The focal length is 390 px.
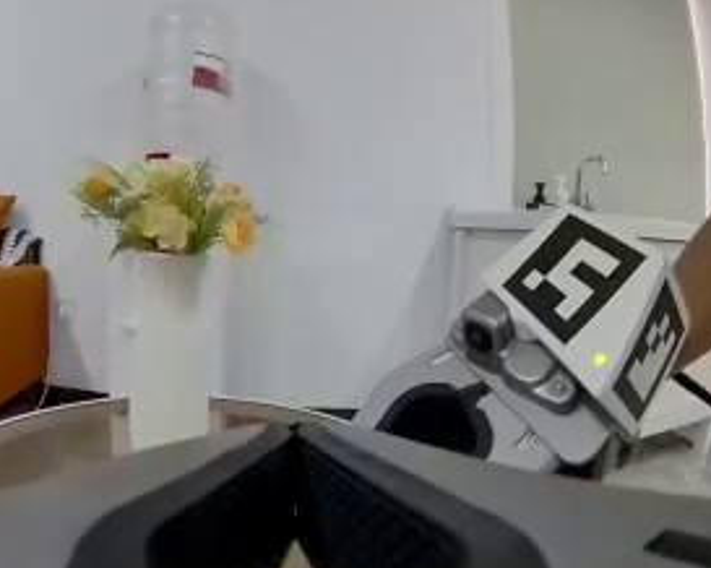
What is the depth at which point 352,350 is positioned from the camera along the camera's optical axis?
55.30 inches

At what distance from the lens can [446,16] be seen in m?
1.317

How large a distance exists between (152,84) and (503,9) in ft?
4.623

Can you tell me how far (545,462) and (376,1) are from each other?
156.1cm

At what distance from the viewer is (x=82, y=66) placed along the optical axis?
1058 mm

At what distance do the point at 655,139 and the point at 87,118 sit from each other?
2.569m

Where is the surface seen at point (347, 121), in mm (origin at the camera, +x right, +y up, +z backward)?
(-17, 564, -1292)

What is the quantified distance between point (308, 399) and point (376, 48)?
4.253 feet

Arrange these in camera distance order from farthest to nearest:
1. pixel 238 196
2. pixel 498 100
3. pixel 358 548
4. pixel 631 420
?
pixel 498 100
pixel 238 196
pixel 631 420
pixel 358 548

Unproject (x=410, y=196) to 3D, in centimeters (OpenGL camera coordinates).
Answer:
(19.8, 30.6, -137.6)

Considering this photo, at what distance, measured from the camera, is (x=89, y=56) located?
1058 mm

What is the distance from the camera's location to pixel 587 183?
1.447 metres

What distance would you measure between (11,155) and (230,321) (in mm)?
1031

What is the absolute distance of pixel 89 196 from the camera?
354 millimetres

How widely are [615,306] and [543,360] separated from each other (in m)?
0.043

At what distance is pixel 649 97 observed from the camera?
5.568 ft

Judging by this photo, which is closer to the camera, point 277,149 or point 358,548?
point 358,548

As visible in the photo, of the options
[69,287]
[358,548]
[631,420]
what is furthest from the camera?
[69,287]

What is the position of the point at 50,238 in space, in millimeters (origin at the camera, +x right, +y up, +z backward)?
(-1065, 133, -1129)

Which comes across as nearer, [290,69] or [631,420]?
[631,420]

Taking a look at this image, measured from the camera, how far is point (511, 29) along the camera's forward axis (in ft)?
4.793

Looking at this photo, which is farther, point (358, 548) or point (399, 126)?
point (399, 126)

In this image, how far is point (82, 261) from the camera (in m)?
1.166
